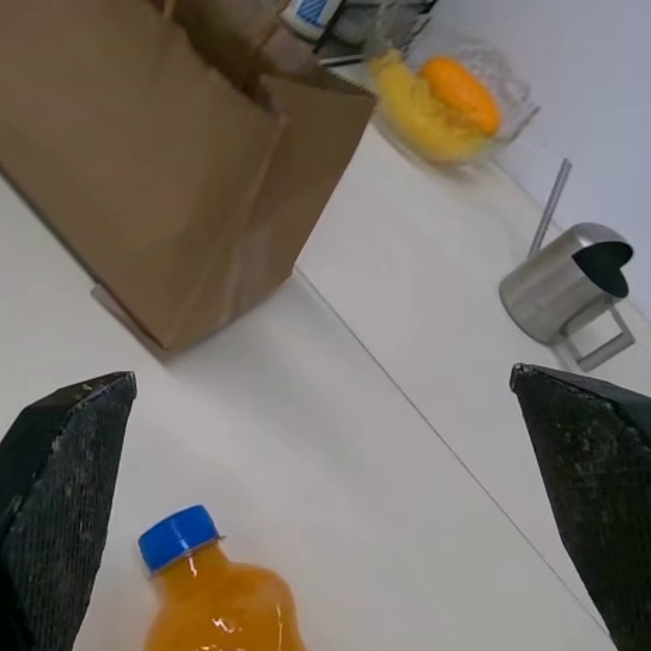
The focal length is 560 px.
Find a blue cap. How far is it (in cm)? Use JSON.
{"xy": [175, 537], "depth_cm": 19.1}
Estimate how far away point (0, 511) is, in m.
0.06
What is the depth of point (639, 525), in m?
0.07
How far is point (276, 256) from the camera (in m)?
0.29
